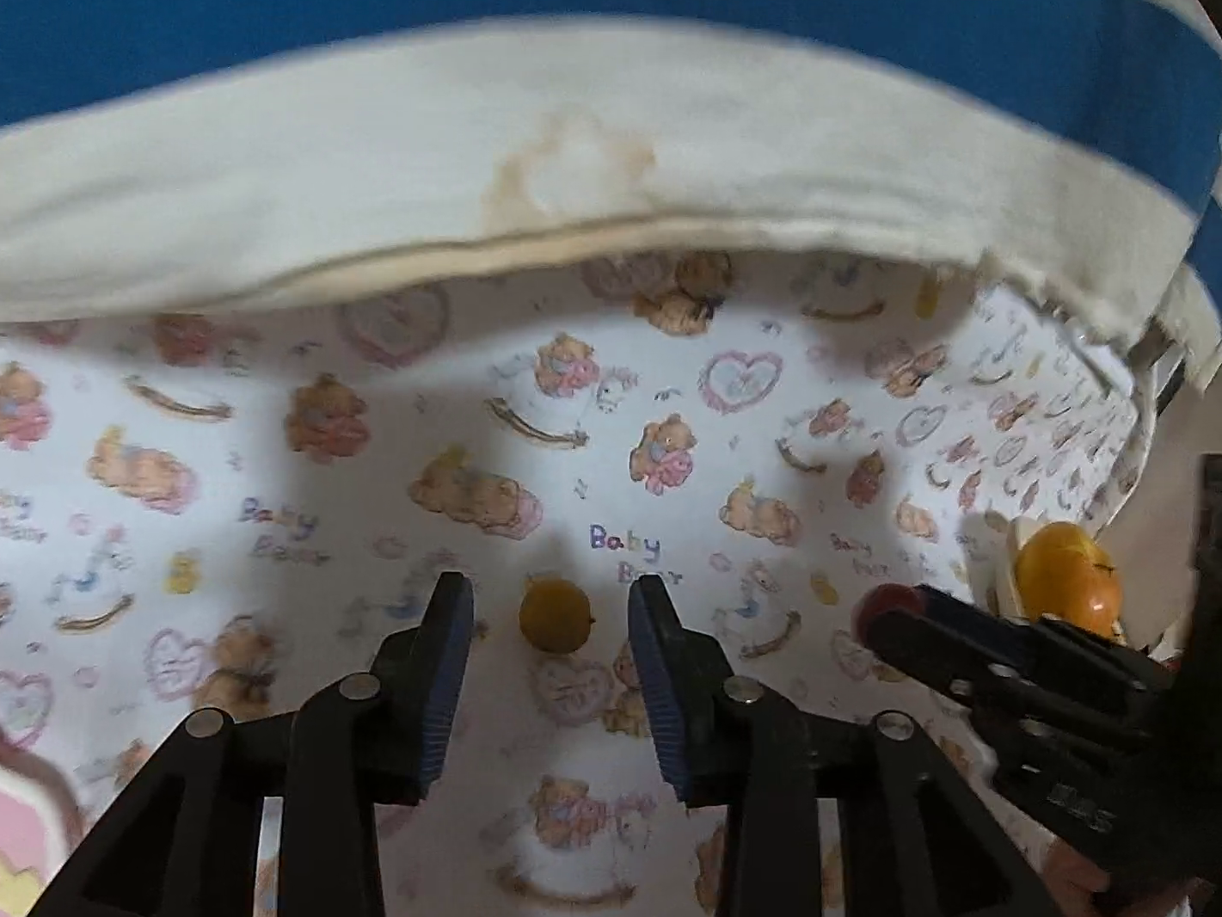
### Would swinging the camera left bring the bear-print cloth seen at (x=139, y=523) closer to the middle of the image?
yes

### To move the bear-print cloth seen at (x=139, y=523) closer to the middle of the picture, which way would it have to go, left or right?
right

